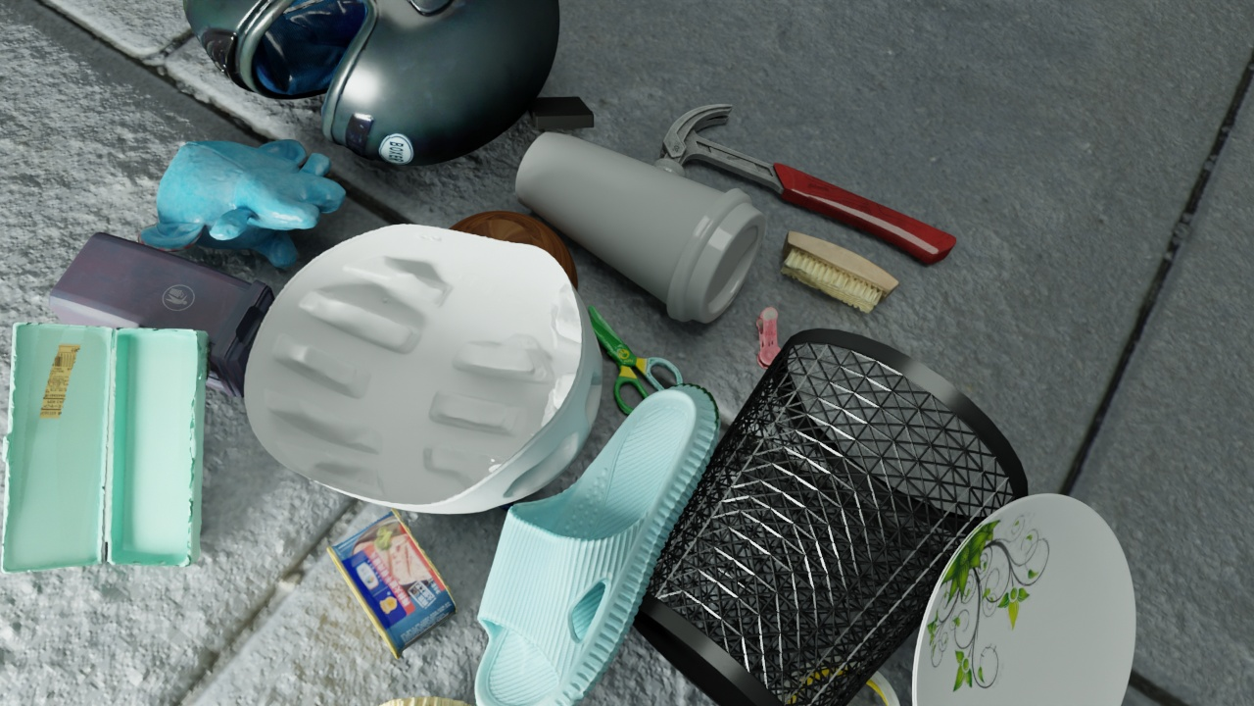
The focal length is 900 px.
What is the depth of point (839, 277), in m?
0.861
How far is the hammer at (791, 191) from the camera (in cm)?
93.7
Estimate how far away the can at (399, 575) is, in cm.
69.8
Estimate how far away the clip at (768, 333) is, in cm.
84.8
